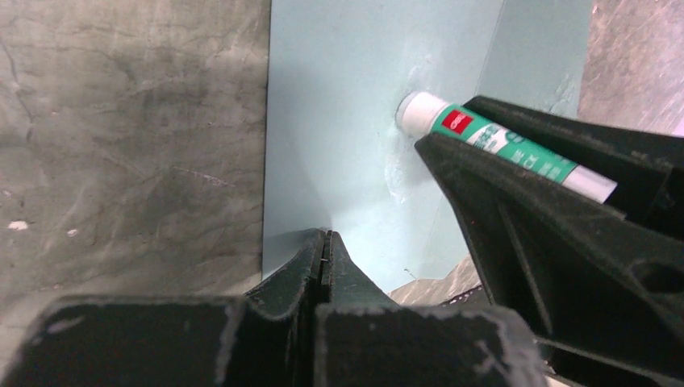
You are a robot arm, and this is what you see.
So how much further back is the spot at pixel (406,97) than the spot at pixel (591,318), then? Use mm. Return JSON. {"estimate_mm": 38}
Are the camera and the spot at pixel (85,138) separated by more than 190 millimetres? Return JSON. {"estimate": false}
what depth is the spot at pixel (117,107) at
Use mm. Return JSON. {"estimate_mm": 87}
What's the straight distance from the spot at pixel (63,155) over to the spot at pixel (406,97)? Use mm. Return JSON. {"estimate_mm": 116}
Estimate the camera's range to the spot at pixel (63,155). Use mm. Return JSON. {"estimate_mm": 85}
